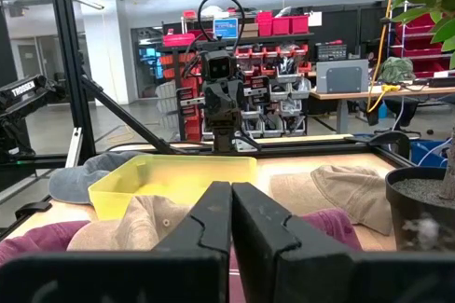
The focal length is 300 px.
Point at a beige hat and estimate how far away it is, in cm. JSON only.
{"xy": [346, 187], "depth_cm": 47.3}
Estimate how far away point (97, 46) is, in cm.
525.3
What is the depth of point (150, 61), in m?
5.255
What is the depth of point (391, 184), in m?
0.376
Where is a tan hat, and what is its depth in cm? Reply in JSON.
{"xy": [144, 228], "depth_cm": 30.3}
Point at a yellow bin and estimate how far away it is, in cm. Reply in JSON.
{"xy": [172, 176], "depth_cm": 64.2}
